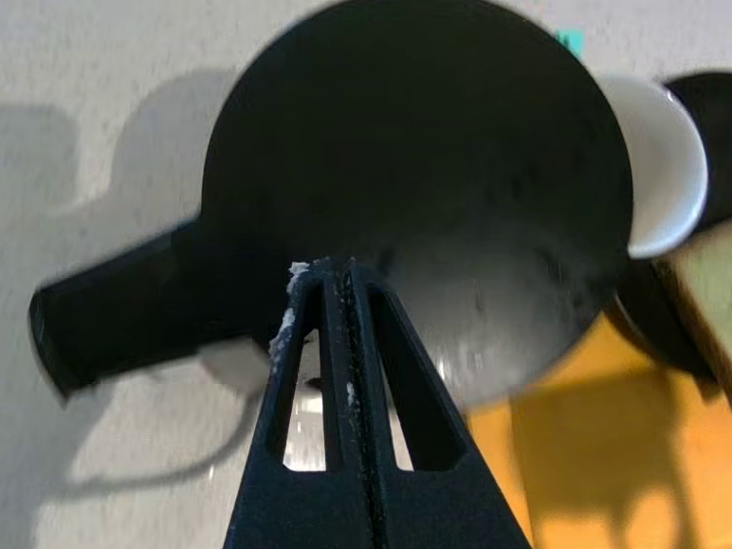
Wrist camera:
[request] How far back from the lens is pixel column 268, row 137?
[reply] 17.2 cm
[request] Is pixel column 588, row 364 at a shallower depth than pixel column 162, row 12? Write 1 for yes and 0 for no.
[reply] 0
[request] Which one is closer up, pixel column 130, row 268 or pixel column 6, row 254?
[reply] pixel column 130, row 268
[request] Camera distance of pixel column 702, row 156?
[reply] 32.6 cm
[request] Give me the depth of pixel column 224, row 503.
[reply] 33.6 cm
